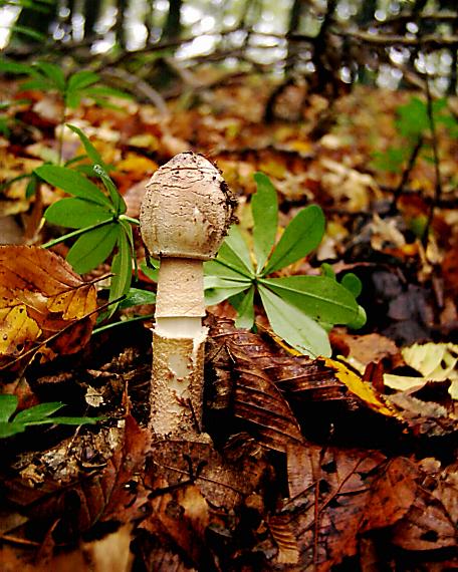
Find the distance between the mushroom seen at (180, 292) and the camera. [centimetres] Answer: 30.4 cm.
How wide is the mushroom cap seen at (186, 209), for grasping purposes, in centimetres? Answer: 3.5 cm.
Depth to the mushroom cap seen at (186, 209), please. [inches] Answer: 11.5 in.
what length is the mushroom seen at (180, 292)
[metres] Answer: 0.112 m.
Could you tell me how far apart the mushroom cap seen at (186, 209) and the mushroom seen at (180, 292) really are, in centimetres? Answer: 3.4 cm.
